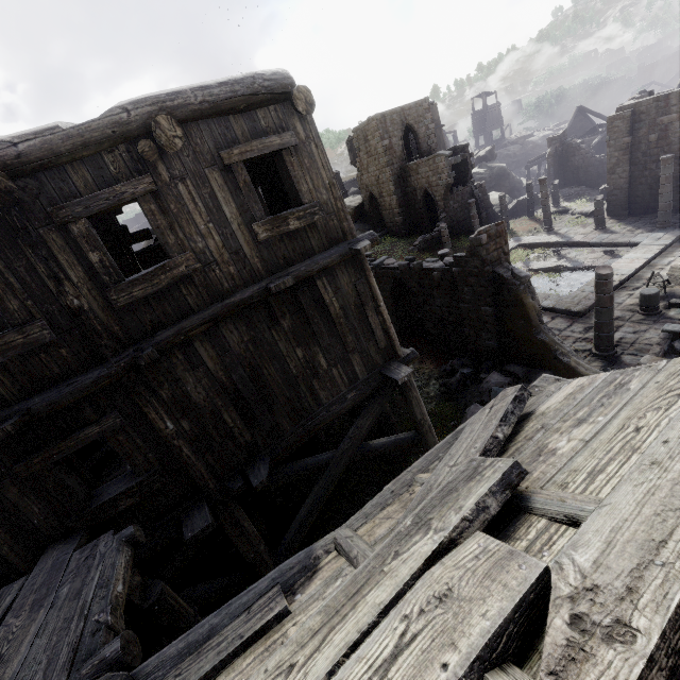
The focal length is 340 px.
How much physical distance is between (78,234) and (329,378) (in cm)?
462

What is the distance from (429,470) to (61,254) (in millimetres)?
5324

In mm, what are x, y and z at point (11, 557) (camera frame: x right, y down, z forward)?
(-4605, 3043, 4762)

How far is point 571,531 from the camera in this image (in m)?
1.65

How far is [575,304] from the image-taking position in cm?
1553

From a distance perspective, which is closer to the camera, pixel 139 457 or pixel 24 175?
pixel 24 175

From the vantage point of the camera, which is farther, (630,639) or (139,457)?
(139,457)

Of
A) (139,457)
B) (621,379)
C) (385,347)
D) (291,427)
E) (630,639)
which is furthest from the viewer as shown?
(385,347)

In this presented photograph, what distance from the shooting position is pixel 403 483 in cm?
328

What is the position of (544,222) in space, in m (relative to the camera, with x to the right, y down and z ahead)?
(15.59, -8.95, 25.92)

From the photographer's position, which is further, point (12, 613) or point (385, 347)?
point (385, 347)

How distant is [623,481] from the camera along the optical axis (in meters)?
1.59

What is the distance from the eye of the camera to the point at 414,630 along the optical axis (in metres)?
1.44

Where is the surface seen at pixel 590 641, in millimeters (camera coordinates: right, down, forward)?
(767, 923, 1042)

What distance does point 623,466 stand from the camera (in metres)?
1.85

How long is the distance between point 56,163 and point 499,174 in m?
44.9

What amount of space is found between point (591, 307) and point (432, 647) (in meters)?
18.0

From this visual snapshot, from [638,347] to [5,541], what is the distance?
57.2 feet

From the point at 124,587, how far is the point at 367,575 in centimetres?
336

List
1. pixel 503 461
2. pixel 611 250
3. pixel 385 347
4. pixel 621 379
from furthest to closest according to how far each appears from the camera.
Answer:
pixel 611 250 > pixel 385 347 > pixel 621 379 > pixel 503 461

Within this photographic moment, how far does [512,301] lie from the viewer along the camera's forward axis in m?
11.2

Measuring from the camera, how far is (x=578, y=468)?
6.70 ft

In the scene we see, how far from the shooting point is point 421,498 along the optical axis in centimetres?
263
